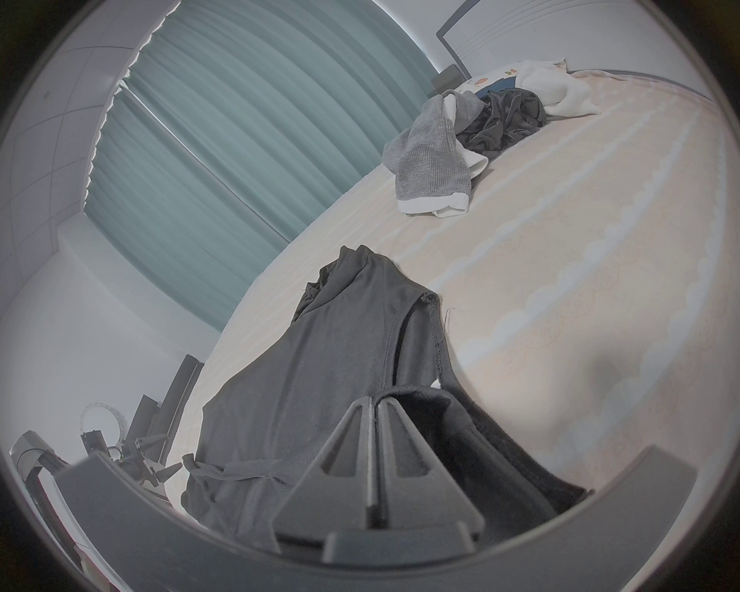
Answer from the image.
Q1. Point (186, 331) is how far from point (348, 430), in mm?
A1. 2742 mm

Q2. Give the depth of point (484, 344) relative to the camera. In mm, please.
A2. 117 mm

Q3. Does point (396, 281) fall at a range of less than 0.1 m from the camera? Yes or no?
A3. no

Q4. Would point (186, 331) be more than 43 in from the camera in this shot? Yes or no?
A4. yes

